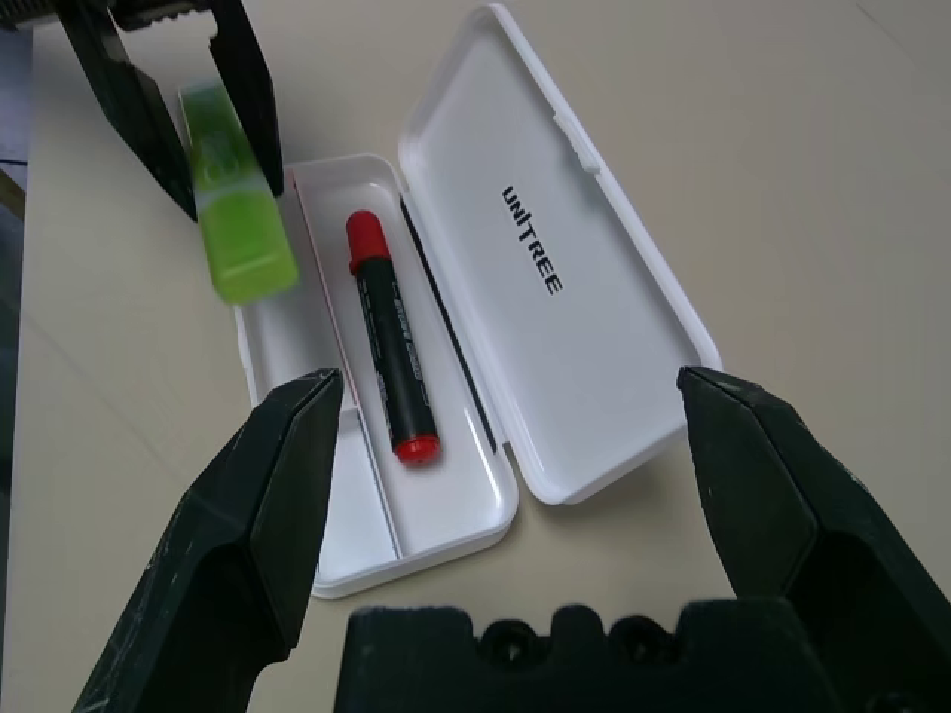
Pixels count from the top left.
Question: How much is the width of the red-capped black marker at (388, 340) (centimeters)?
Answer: Close to 1.6 cm.

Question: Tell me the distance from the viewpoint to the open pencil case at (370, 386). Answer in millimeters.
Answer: The camera is 232 mm from the open pencil case at (370, 386).

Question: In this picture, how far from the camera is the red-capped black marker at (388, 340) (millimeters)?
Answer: About 234 mm.

